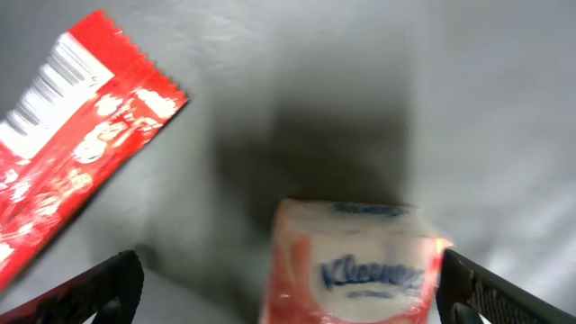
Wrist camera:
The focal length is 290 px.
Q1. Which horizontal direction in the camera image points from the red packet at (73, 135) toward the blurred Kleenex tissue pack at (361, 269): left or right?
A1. right

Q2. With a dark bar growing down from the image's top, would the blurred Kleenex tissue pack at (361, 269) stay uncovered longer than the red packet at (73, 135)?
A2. yes

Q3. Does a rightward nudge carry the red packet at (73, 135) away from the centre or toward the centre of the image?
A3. toward the centre

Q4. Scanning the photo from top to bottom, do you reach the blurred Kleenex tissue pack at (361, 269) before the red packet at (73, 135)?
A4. no

